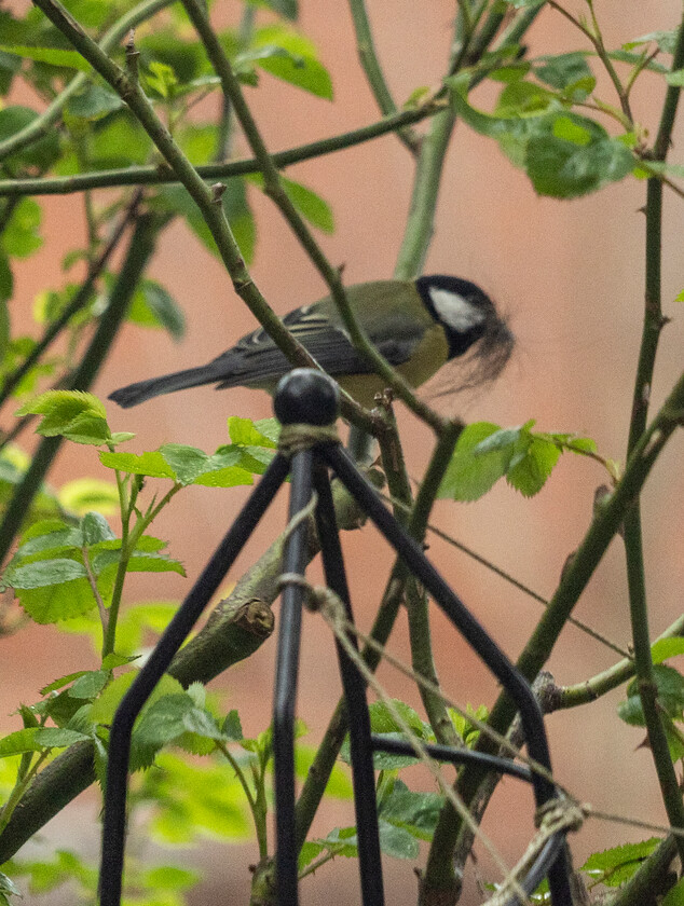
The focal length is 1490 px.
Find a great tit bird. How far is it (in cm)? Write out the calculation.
Pixel: (387, 324)
Opposite edges: (112, 395), (497, 317)
Size in pixels = √((497 − 112)² + (395 − 317)²) = 393 px
Actual size ≈ 13.0 cm
Depth = focal length × actual size / size in pixels = 1490 × 13.0 / 393 = 49.3 cm
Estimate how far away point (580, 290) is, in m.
0.56
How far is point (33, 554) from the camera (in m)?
0.25
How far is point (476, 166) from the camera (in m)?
0.58
